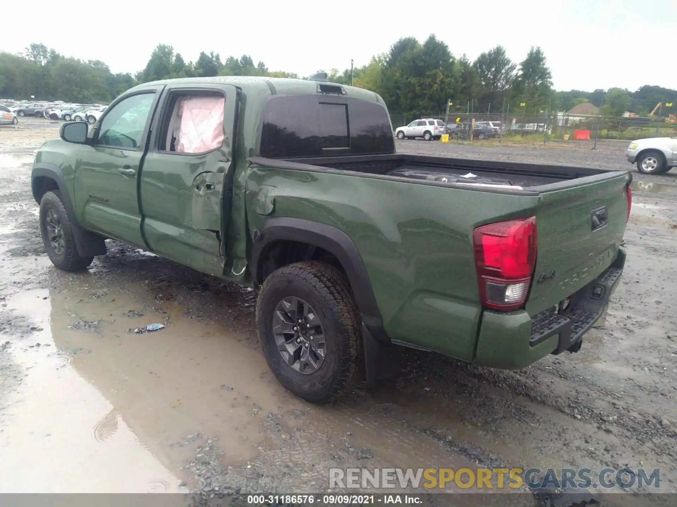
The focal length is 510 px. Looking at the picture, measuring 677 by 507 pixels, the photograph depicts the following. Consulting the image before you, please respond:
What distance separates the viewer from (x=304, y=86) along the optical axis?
3.90 meters

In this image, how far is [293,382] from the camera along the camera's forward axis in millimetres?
3289

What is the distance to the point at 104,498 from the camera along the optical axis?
8.22 feet

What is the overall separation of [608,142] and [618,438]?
105 feet

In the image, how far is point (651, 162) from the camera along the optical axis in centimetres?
1466

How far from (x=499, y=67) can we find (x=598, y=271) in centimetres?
8008

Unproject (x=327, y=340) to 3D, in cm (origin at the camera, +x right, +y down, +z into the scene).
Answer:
(-7, 52, 304)

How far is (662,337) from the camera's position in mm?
4250

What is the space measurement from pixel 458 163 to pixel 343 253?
199 centimetres

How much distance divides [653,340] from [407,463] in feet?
8.73

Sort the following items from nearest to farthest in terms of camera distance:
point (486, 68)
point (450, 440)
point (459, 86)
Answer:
point (450, 440), point (459, 86), point (486, 68)

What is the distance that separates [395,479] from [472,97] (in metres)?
63.5

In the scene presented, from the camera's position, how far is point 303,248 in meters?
3.43

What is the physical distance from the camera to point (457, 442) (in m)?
2.95

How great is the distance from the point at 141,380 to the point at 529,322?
8.47ft

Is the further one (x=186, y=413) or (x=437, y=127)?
(x=437, y=127)

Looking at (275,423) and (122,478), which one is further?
(275,423)

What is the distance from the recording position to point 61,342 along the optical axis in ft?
13.4

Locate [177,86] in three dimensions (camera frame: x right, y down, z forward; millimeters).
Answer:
(-1290, -1338, 4113)

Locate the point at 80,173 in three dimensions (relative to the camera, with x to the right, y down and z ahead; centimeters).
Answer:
(-248, -77, 494)

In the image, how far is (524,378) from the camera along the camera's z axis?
3.63m

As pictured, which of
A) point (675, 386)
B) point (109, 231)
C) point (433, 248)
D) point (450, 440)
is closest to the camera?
point (433, 248)

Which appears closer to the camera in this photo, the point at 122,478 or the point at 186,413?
the point at 122,478
